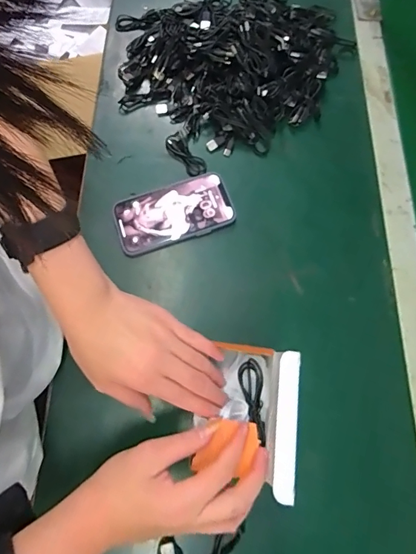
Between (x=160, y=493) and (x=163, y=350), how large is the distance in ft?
0.322

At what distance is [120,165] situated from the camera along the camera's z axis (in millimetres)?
543

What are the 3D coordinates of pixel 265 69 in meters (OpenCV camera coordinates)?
(0.080, -0.284, 0.525)

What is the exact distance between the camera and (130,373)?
347mm

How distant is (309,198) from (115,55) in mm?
358

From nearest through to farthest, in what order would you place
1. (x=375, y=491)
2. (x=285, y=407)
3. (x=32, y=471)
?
(x=285, y=407)
(x=32, y=471)
(x=375, y=491)

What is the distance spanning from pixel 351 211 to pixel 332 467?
29.5 cm

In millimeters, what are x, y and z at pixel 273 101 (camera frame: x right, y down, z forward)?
(92, -244, 545)

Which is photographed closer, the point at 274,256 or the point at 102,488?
the point at 102,488

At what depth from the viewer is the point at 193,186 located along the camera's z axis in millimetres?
531

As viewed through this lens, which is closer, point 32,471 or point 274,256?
point 32,471

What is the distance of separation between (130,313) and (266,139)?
0.345 meters

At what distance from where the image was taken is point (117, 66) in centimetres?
55.7

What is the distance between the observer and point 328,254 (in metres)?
0.547

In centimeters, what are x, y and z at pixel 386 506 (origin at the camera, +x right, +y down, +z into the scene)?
(18.2, 22.7, 51.3)

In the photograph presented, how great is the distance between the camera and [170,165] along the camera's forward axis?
543 millimetres

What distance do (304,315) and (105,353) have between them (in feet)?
0.944

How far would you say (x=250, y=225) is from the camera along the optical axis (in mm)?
564

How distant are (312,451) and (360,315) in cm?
16.6

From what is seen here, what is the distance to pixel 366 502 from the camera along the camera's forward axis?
1.709ft

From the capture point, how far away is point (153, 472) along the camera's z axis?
355 mm

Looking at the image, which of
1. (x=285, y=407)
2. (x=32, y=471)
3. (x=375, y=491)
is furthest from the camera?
(x=375, y=491)

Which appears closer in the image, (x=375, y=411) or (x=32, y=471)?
(x=32, y=471)
